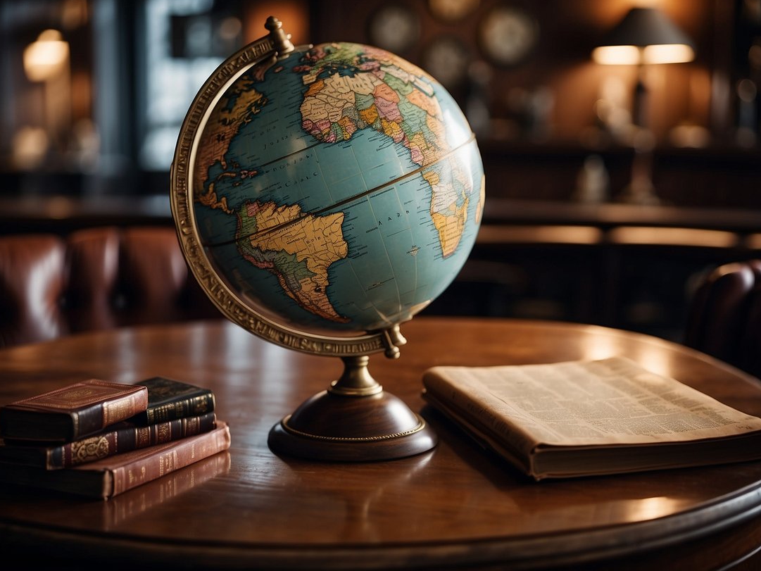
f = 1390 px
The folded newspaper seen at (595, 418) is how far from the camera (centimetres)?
Around 124.0 centimetres

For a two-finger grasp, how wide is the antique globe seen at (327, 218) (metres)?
Around 0.264 metres

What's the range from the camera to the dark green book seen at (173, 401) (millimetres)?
Around 1192 millimetres

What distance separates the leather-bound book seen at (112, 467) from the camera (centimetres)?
Around 111.6 centimetres

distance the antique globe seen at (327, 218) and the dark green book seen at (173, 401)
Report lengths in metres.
Around 0.207 metres

